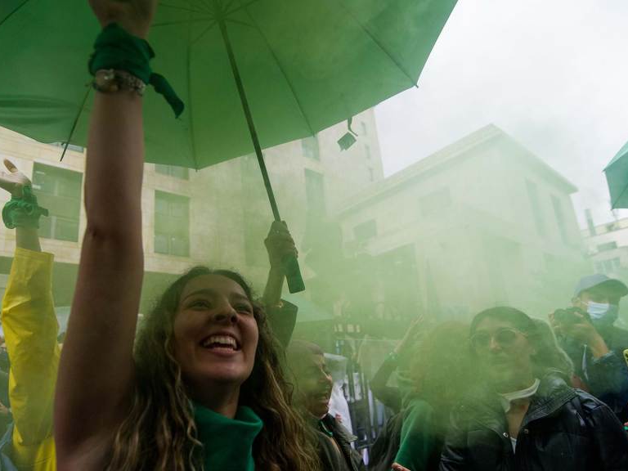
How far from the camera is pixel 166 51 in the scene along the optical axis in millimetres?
1973

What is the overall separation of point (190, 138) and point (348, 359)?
4.47 metres

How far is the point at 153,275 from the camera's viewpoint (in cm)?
1250

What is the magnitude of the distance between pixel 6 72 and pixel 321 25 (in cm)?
143

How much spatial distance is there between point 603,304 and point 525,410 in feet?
7.15

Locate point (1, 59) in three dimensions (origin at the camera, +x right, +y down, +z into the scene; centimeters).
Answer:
(-133, -75, 168)

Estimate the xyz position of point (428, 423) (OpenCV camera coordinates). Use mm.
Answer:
(704, 1168, 2675)

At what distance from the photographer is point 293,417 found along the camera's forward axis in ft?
4.86

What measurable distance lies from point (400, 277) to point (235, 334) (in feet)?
32.8

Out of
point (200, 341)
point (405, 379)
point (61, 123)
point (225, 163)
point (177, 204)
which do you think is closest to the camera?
point (200, 341)

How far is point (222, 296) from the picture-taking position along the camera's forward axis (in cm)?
137

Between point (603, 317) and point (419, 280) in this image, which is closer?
point (603, 317)

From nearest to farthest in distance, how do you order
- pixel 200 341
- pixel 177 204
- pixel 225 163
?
pixel 200 341, pixel 225 163, pixel 177 204

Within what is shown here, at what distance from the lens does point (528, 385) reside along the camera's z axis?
2322 mm

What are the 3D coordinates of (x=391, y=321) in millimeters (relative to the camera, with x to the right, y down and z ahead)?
(1369, 1551, 7703)

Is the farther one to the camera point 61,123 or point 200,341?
point 61,123

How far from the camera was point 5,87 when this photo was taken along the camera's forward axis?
1753 millimetres

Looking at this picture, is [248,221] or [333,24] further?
[248,221]

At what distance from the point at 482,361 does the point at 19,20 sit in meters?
2.85

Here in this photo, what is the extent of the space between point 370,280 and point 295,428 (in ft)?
27.9

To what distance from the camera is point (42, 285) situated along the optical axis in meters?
1.57

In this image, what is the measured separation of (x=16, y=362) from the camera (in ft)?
4.97

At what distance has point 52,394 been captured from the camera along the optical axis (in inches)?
64.6
